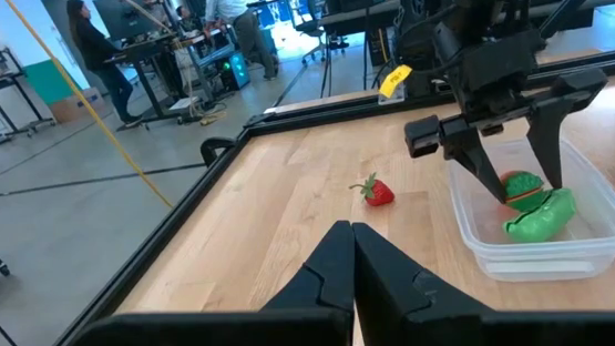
what is distance of the strawberry seen at (377, 192) to the camera
Measure in cm. Answer: The strawberry seen at (377, 192) is at a depth of 43.5cm.
Which is closer to where the photo was taken from, point (482, 255) or the counter seen at (296, 186)? Answer: Looking at point (482, 255) and the counter seen at (296, 186), the camera sits closer to point (482, 255).
Report the point-to-point distance between point (278, 253) and the strawberry seen at (377, 192). Measure in cm. Answer: distance from point (278, 253) to the strawberry seen at (377, 192) is roughly 13.8cm
